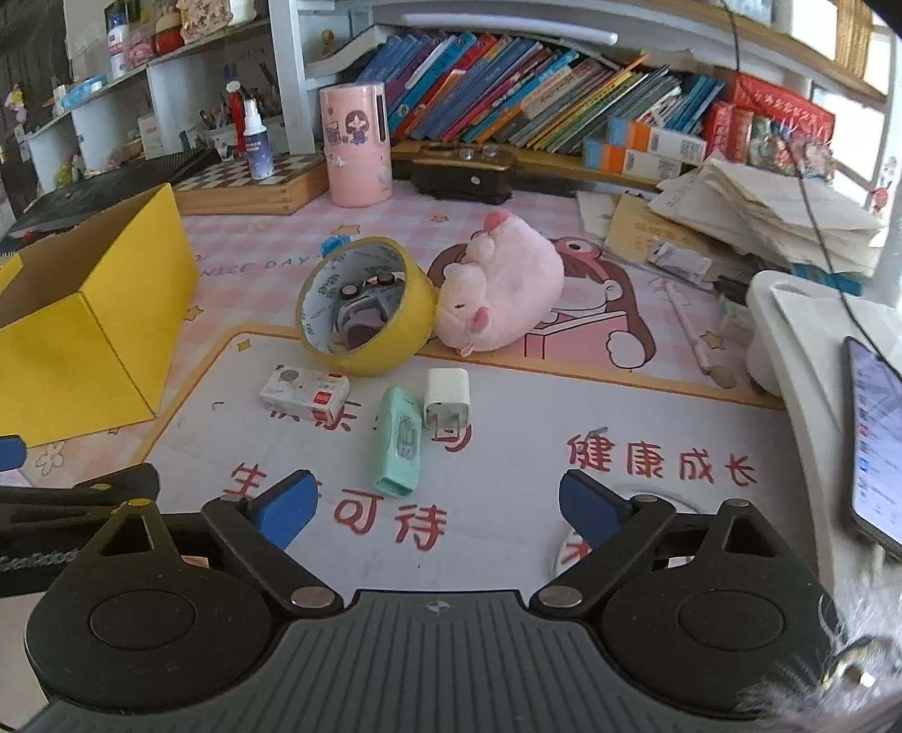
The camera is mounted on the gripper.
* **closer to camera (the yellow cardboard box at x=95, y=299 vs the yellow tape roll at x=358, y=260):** The yellow cardboard box.
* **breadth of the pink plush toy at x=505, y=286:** 66mm.
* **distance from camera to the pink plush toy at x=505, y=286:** 271mm.
